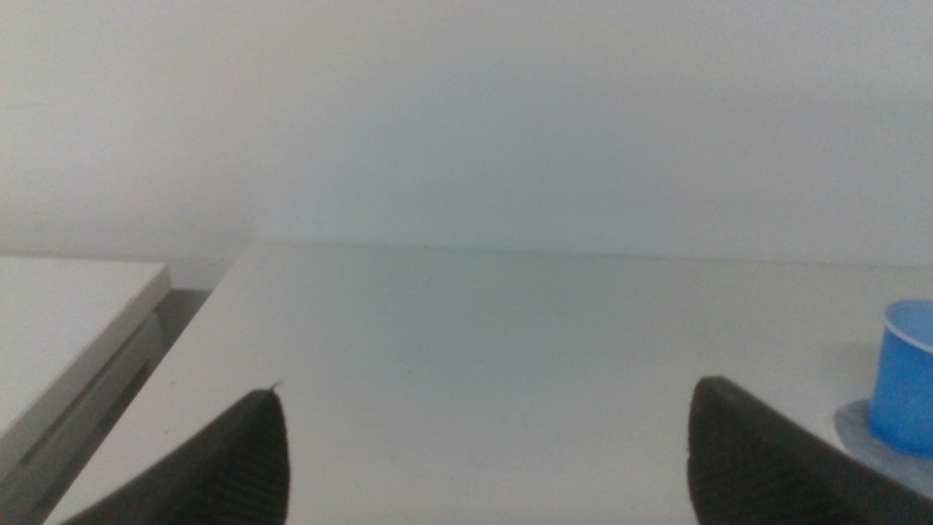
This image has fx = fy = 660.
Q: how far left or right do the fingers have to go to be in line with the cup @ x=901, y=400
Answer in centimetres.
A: right 24.6 cm
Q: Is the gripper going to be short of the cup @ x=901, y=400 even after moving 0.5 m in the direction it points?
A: no
